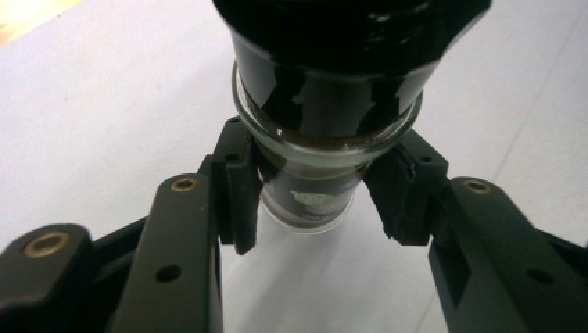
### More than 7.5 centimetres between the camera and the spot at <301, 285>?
yes

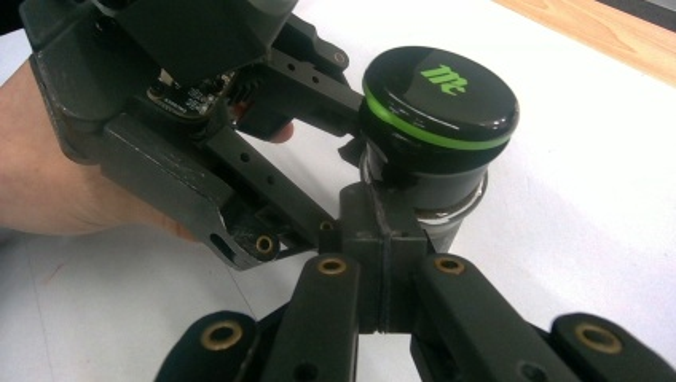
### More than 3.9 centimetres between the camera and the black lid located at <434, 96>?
yes

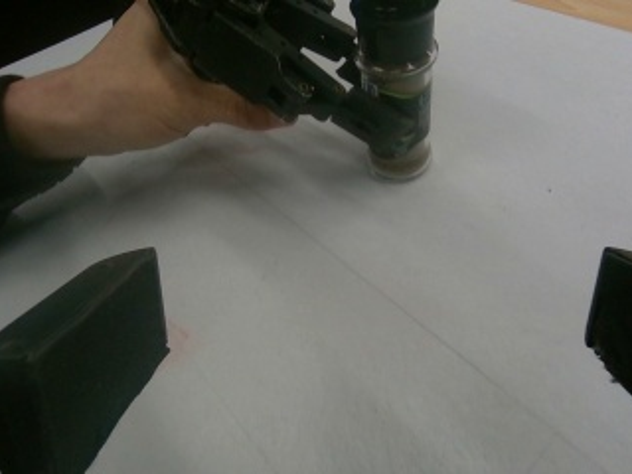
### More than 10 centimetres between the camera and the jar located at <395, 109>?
yes

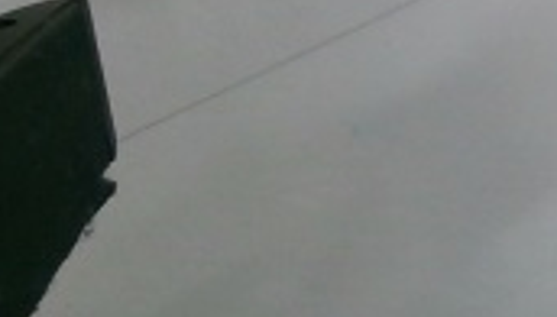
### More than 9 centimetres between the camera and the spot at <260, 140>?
yes

